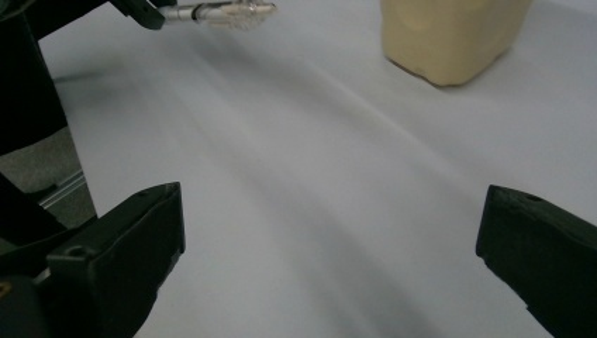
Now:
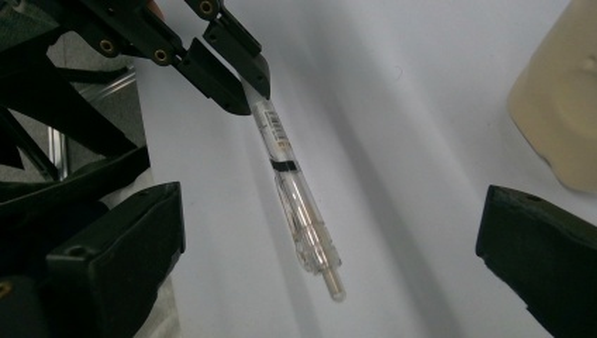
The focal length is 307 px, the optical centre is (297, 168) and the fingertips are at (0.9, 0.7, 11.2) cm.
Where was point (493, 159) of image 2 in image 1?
[390, 91]
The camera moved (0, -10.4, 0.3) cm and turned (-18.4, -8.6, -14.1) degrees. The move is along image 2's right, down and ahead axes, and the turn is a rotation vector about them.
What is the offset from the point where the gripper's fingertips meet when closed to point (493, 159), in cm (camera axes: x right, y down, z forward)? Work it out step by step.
In image 1: (390, 91)
Lens distortion: small
Without the rotation = (390, 91) rotated by (18.4, 8.6, 14.1) degrees = (494, 2)
Parallax in y = 2 - 159 = -157 px
Pixels from centre = 2 - 168 = -166 px
Depth = (focal length × move down - pixels from centre × move ahead) / parallax = (307 × (-10.4) - (-166) × 0.3) / (-157) = (-3192.8 - (-49.8)) / (-157) = -3143 / (-157) = 20.0 cm
Right of the camera = (x - centre x) × depth / focal length = (493 - 297) × 20.0 / 307 = 12.8 cm
Down from the camera = (y - centre y) × depth / focal length = (159 - 168) × 20.0 / 307 = -0.6 cm
Offset = (right, down, depth) - fingertips = (12.8, -0.6, 20.0) - (0.9, 0.7, 11.2) = (11.9, -1.3, 8.8) cm
Between the fingers? no
